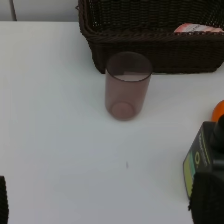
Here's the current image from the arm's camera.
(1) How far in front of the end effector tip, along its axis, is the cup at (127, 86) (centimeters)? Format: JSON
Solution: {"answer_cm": 28.0}
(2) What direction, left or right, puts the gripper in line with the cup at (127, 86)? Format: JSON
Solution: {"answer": "right"}
